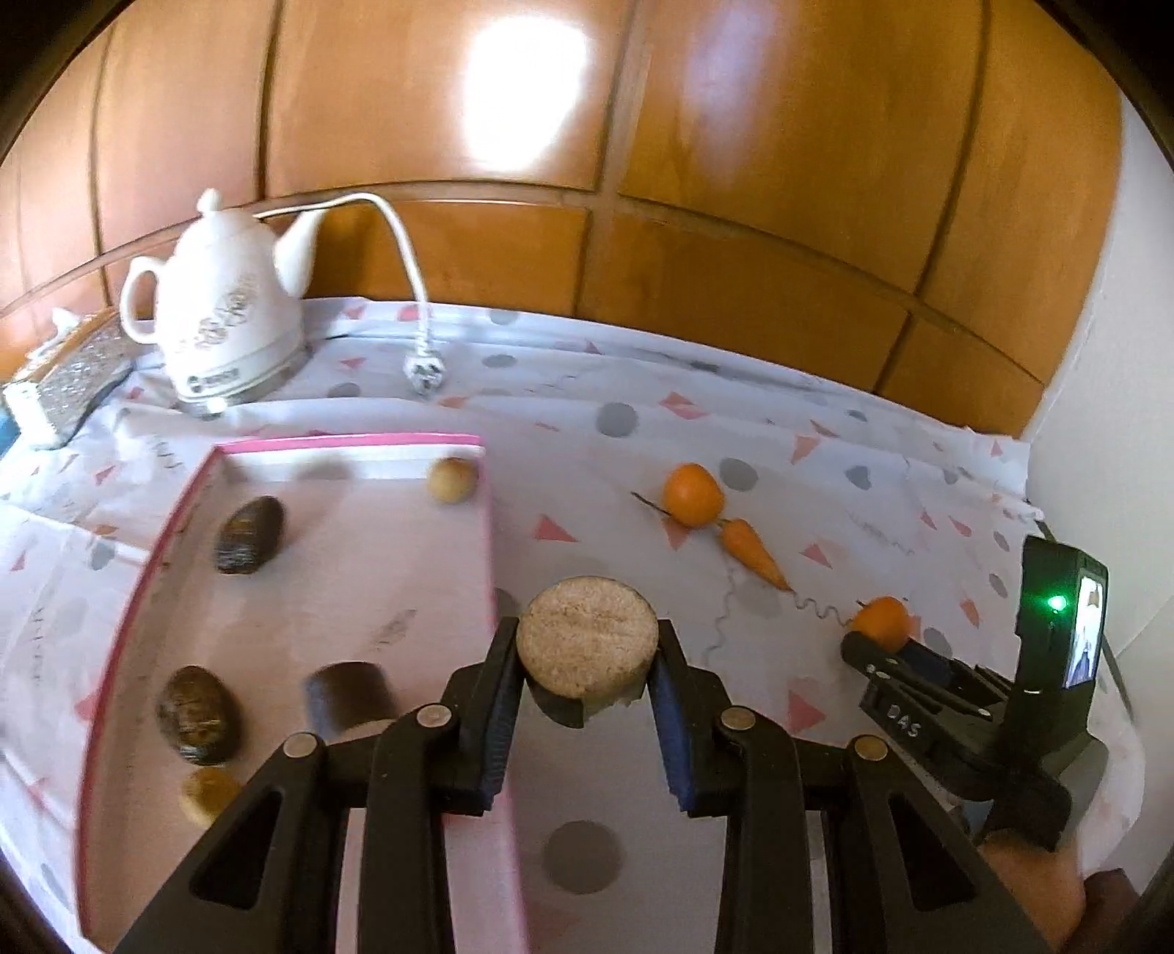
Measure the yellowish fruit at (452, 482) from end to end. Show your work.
True span ~ 2.5 cm
Edge pixels: (452, 457), (452, 503)
Apparent span = 503 - 457 = 46 px
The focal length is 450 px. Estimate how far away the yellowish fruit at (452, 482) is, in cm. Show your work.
Depth = focal length * true span / apparent span = 450 * 2.5 / 46 = 24.5 cm
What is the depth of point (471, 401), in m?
0.318
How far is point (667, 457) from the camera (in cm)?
32.3
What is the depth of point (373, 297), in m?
0.408
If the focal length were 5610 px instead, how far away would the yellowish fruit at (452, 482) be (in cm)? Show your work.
Depth = focal length * true span / apparent span = 5610 * 2.5 / 46 = 304.9 cm
